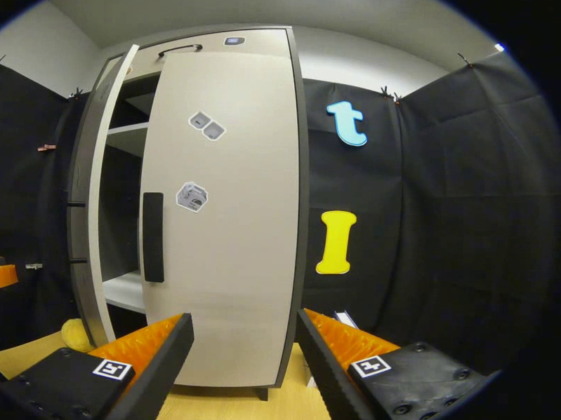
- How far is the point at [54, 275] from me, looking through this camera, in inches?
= 25.4
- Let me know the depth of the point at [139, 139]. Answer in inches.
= 18.6
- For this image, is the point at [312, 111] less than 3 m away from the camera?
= Yes.
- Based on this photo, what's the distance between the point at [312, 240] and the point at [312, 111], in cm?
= 71.0
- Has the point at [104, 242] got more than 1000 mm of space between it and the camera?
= No.
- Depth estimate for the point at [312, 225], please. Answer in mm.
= 1003
